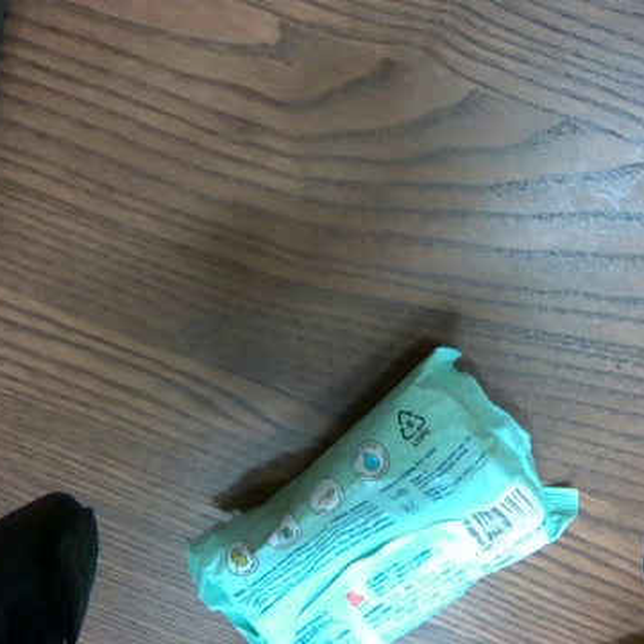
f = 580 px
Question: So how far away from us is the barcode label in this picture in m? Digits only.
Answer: 0.197

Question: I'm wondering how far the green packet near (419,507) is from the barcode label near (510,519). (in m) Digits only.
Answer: 0.032

